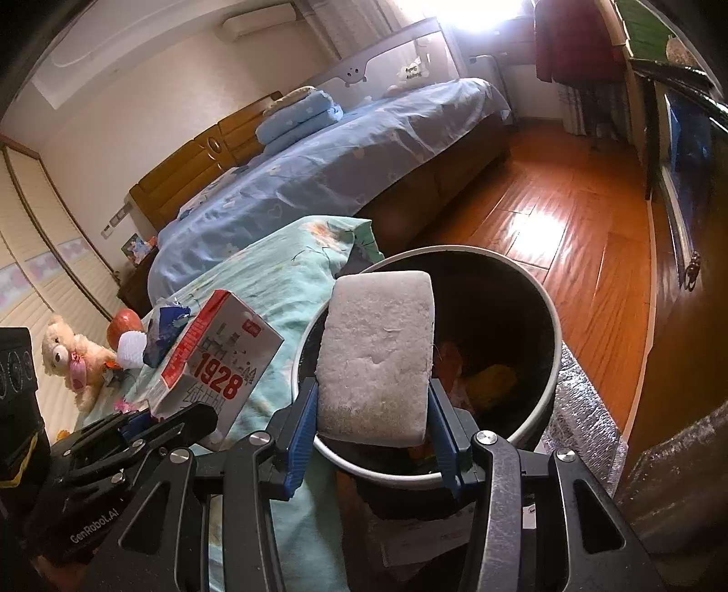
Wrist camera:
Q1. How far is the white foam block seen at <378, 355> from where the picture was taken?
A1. about 113 mm

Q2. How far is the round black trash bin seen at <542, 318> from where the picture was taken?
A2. about 175 mm

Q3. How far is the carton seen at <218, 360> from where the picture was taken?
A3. about 133 mm

